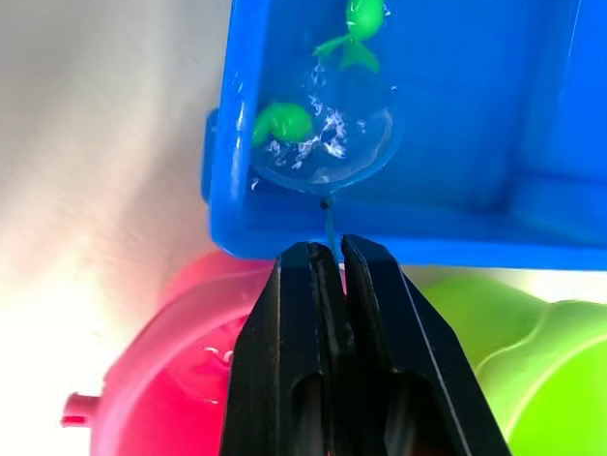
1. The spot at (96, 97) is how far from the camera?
16.4 cm
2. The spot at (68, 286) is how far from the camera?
18.0 cm
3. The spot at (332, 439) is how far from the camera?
6.1 cm
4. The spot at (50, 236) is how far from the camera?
17.4 cm
